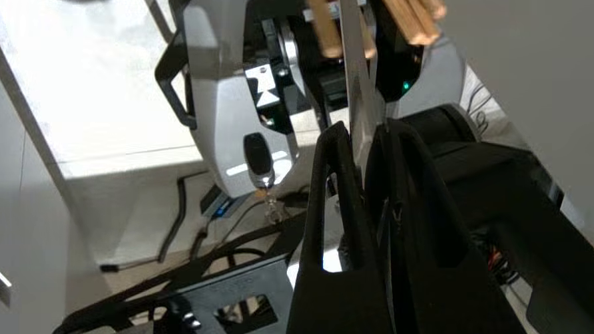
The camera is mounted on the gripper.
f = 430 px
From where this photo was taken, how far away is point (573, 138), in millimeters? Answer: About 146 millimeters from the camera.
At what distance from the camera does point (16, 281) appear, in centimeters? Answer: The camera is 69 centimeters from point (16, 281).
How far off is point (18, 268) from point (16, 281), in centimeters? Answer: Around 2 centimeters, point to point.
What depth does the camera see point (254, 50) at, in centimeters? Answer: Somewhere near 71 centimeters.
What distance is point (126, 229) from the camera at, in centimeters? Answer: The camera is 137 centimeters from point (126, 229).
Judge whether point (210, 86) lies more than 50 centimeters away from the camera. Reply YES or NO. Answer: YES
